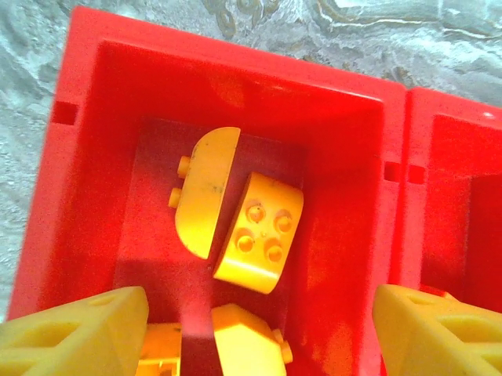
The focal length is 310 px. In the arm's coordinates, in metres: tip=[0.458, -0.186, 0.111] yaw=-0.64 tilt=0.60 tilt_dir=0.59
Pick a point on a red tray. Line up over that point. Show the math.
Red tray: pixel (87, 157)
Where the gripper would land: (230, 272)
Error right in the image ≈ -0.055 m
Error up in the image ≈ 0.047 m
Image right, in the arm's axes = (cos(yaw), sin(yaw)) = (cos(-0.64), sin(-0.64)) = (0.802, -0.597)
Image up, in the arm's axes = (-sin(yaw), cos(yaw)) = (0.597, 0.802)
Move = error right × image right + error up × image up = -0.055 × (0.802, -0.597) + 0.047 × (0.597, 0.802) = (-0.016, 0.071) m
New position = tip + move = (0.458, -0.186) + (-0.016, 0.071) = (0.442, -0.115) m
Length of the move = √((-0.016)² + 0.071²) = 0.073 m
Lined up before the move (within 0.02 m)? 0.073 ≥ 0.02, so no
